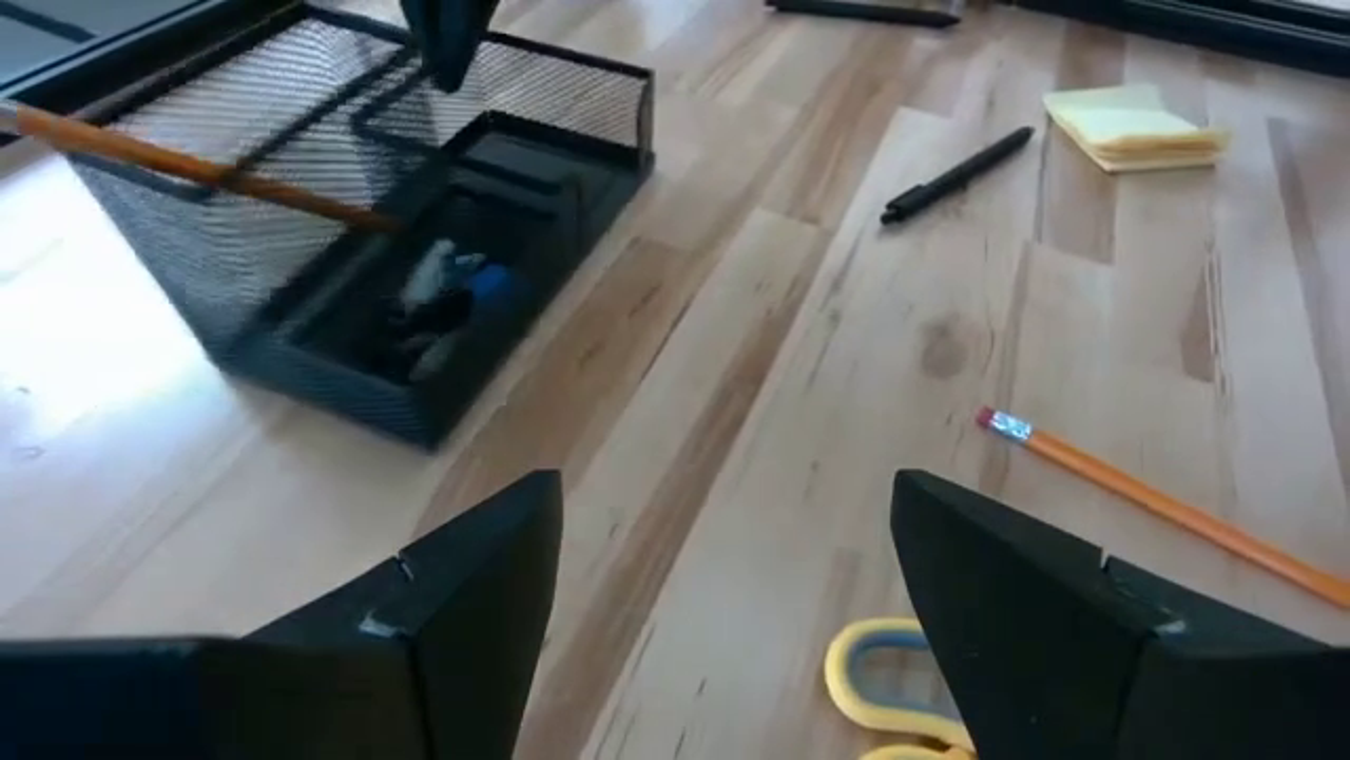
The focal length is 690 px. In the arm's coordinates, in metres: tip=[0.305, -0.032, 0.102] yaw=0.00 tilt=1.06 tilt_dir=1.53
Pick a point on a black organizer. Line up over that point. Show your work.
Black organizer: at (503, 161)
Going straight down, the gripper lands at: (688, 723)
Gap right in the picture ≈ -0.098 m
Gap up in the picture ≈ 0.276 m
Picture right, in the arm's axes = (cos(yaw), sin(yaw)) = (cos(0.00), sin(0.00)) = (1.000, 0.000)
Picture up, in the arm's axes = (-sin(yaw), cos(yaw)) = (0.000, 1.000)
Move = gap right × picture right + gap up × picture up = -0.098 × (1.000, 0.000) + 0.276 × (0.000, 1.000) = (-0.098, 0.276) m
New position = tip + move = (0.305, -0.032) + (-0.098, 0.276) = (0.207, 0.244) m
Distance to move = √((-0.098)² + 0.276²) = 0.293 m
Lined up to begin with (within 0.02 m)? 0.293 ≥ 0.02, so no
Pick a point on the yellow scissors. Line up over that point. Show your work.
Yellow scissors: at (882, 632)
Going straight down, the gripper lands at: (688, 723)
Gap right in the picture ≈ 0.061 m
Gap up in the picture ≈ 0.025 m
Picture right, in the arm's axes = (cos(yaw), sin(yaw)) = (cos(0.00), sin(0.00)) = (1.000, 0.000)
Picture up, in the arm's axes = (-sin(yaw), cos(yaw)) = (0.000, 1.000)
Move = gap right × picture right + gap up × picture up = 0.061 × (1.000, 0.000) + 0.025 × (0.000, 1.000) = (0.061, 0.025) m
New position = tip + move = (0.305, -0.032) + (0.061, 0.025) = (0.366, -0.007) m
Distance to move = √(0.061² + 0.025²) = 0.066 m
Lined up to begin with (within 0.02 m)? 0.066 ≥ 0.02, so no
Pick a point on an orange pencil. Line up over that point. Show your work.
Orange pencil: at (1015, 429)
Going straight down, the gripper lands at: (688, 723)
Gap right in the picture ≈ 0.133 m
Gap up in the picture ≈ 0.109 m
Picture right, in the arm's axes = (cos(yaw), sin(yaw)) = (cos(0.00), sin(0.00)) = (1.000, 0.000)
Picture up, in the arm's axes = (-sin(yaw), cos(yaw)) = (0.000, 1.000)
Move = gap right × picture right + gap up × picture up = 0.133 × (1.000, 0.000) + 0.109 × (0.000, 1.000) = (0.133, 0.109) m
New position = tip + move = (0.305, -0.032) + (0.133, 0.109) = (0.438, 0.077) m
Distance to move = √(0.133² + 0.109²) = 0.172 m
Lined up to begin with (within 0.02 m)? 0.172 ≥ 0.02, so no
